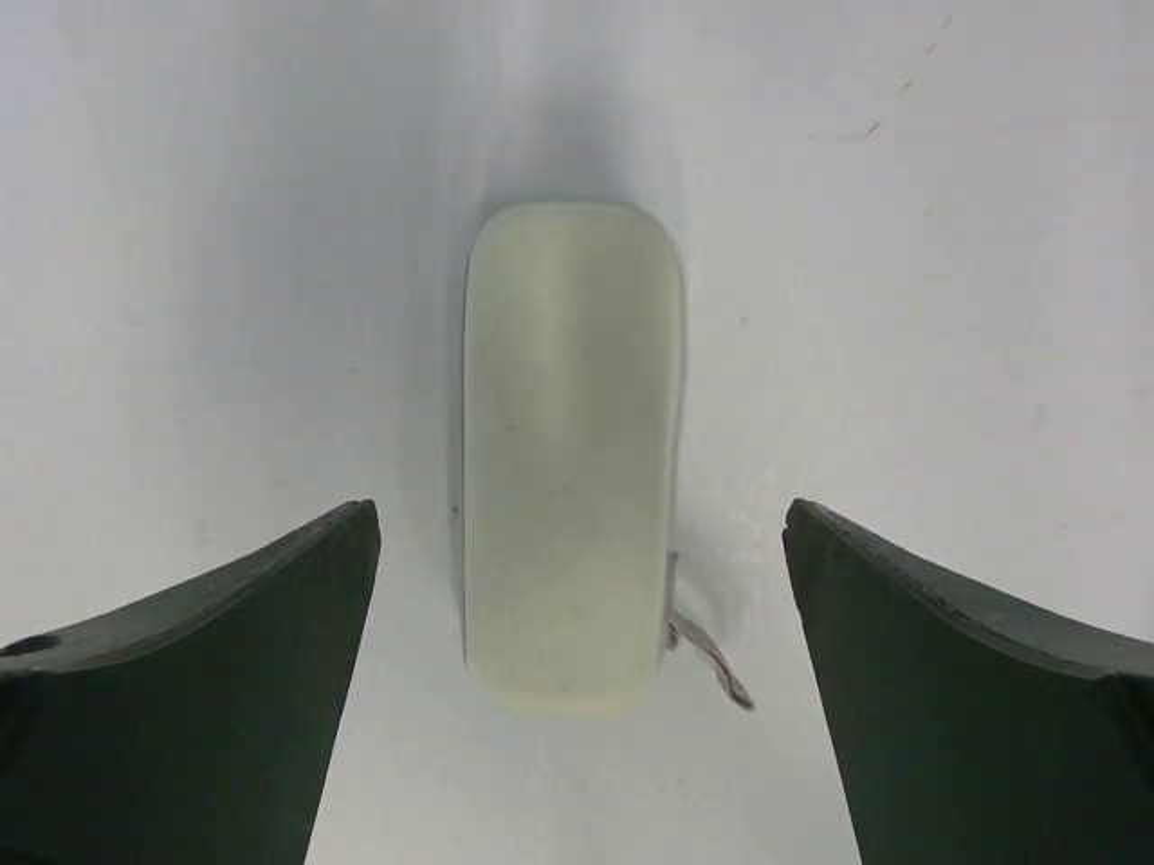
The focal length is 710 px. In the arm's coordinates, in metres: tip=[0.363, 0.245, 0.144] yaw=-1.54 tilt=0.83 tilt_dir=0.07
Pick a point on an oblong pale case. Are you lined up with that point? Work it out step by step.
Oblong pale case: pixel (574, 280)
Going straight down, the gripper lands at: (586, 469)
Error right in the image ≈ -0.003 m
Error up in the image ≈ 0.062 m
Image right, in the arm's axes = (cos(yaw), sin(yaw)) = (cos(-1.54), sin(-1.54)) = (0.031, -1.000)
Image up, in the arm's axes = (-sin(yaw), cos(yaw)) = (1.000, 0.031)
Move = error right · image right + error up · image up = -0.003 · (0.031, -1.000) + 0.062 · (1.000, 0.031) = (0.062, 0.005) m
Target = tip + move = (0.363, 0.245) + (0.062, 0.005) = (0.425, 0.250) m
Length of the move = √(0.062² + 0.005²) = 0.062 m
Lined up (within 0.02 m)? 0.062 ≥ 0.02, so no
